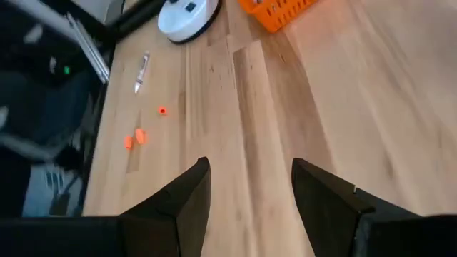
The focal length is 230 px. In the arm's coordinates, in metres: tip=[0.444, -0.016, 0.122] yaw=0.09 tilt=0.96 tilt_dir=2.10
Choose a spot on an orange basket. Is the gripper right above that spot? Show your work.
Orange basket: at (275, 11)
Where the gripper would land: (318, 204)
Error right in the picture ≈ -0.006 m
Error up in the picture ≈ 0.213 m
Picture right, in the arm's axes = (cos(yaw), sin(yaw)) = (cos(0.09), sin(0.09)) = (0.996, 0.090)
Picture up, in the arm's axes = (-sin(yaw), cos(yaw)) = (-0.090, 0.996)
Move = error right * picture right + error up * picture up = -0.006 * (0.996, 0.090) + 0.213 * (-0.090, 0.996) = (-0.025, 0.212) m
New position = tip + move = (0.444, -0.016) + (-0.025, 0.212) = (0.419, 0.196) m
Length of the move = sqrt((-0.025)^2 + 0.212^2) = 0.213 m
Lined up (within 0.02 m)? 0.213 >= 0.02, so no
